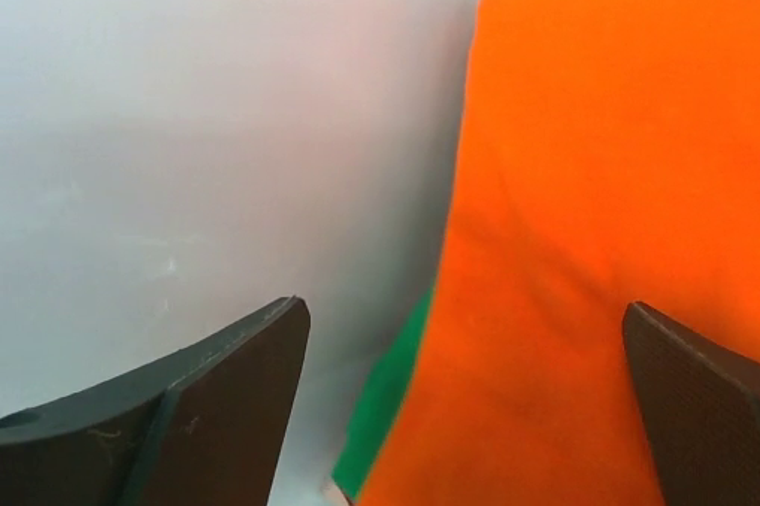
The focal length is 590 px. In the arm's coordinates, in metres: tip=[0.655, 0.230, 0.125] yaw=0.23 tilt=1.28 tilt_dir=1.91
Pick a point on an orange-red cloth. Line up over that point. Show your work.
Orange-red cloth: pixel (672, 150)
Spot straight below the gripper: (480, 326)
Gap right in the image ~ 0.055 m
Gap up in the image ~ 0.038 m
Image right, in the arm's axes = (cos(yaw), sin(yaw)) = (cos(0.23), sin(0.23)) = (0.974, 0.228)
Image up, in the arm's axes = (-sin(yaw), cos(yaw)) = (-0.228, 0.974)
Move = gap right * image right + gap up * image up = 0.055 * (0.974, 0.228) + 0.038 * (-0.228, 0.974) = (0.045, 0.050) m
New position = tip + move = (0.655, 0.230) + (0.045, 0.050) = (0.700, 0.280) m
Distance to move = sqrt(0.045**2 + 0.050**2) = 0.067 m
Lined up to begin with (within 0.02 m)? 0.067 >= 0.02, so no
